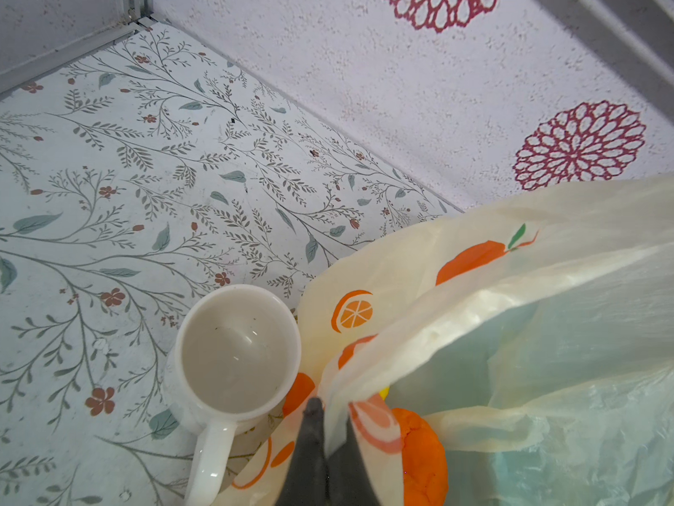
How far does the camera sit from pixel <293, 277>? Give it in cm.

32.3

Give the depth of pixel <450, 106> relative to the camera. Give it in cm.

47.3

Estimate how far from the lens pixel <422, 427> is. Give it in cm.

22.2

